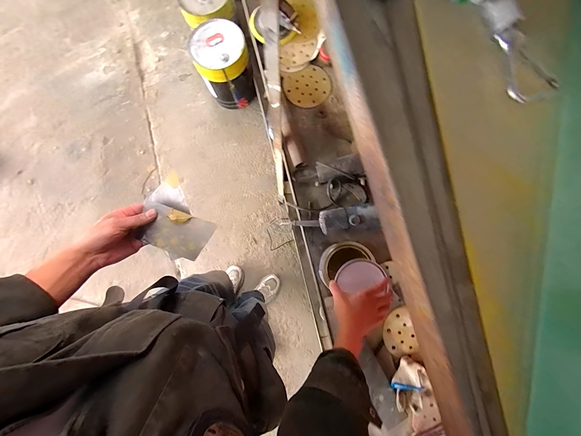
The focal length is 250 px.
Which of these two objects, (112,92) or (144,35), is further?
(144,35)

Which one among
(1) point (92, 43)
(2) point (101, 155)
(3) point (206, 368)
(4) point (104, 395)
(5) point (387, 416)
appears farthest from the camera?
(1) point (92, 43)

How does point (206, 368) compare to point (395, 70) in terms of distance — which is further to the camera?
point (206, 368)

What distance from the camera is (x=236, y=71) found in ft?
4.117

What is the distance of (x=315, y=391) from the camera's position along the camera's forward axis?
391mm

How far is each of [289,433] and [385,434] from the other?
438 mm

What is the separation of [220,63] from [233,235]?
84.6 cm

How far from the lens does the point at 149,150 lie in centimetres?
151.3

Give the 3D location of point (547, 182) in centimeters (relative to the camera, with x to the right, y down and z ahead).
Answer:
(15.3, -2.1, 15.2)

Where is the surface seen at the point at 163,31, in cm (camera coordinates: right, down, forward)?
(-82.8, -121.2, 166.0)

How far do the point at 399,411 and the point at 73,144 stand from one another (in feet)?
6.376

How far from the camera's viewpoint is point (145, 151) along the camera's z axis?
1.519m

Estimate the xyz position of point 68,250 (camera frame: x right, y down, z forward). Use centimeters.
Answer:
(-32.7, 4.8, 37.6)

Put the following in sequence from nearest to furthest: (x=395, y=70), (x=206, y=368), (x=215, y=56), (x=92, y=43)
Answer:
(x=395, y=70), (x=206, y=368), (x=215, y=56), (x=92, y=43)

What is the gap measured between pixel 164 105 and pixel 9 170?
2.951 feet

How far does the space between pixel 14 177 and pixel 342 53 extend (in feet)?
6.506

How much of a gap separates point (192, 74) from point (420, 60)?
1762mm

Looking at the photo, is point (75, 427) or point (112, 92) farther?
point (112, 92)

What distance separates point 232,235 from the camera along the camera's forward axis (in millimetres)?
1412

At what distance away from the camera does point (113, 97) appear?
1541 millimetres

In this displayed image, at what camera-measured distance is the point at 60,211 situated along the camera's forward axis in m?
1.381

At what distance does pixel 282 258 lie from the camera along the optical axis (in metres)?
1.388

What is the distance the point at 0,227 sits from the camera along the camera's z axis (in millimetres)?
1360
